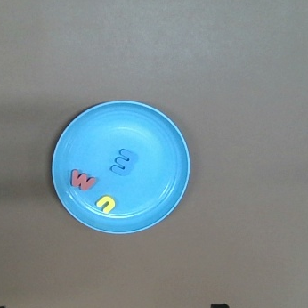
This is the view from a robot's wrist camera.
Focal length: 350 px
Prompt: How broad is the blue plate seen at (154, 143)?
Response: 7.8 in.

